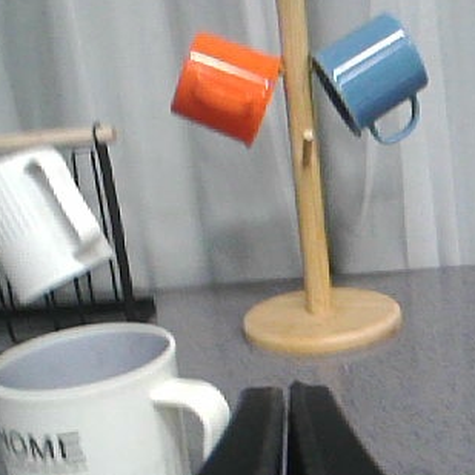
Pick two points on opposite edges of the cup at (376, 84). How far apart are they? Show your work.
Actual span ≈ 7.1 cm
Opposite edges: (337, 108), (421, 58)
Span in the image = √((421 - 337)² + (108 - 58)²) = 98 px
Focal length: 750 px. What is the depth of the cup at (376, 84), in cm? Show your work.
Depth = focal length · actual span / span in the image = 750 · 7.1 / 98 = 54.3 cm
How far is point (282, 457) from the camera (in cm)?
9.1
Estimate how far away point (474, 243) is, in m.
0.760
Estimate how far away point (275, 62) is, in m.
0.579
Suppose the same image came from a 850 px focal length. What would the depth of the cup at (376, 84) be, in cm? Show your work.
Depth = focal length · actual span / span in the image = 850 · 7.1 / 98 = 61.6 cm
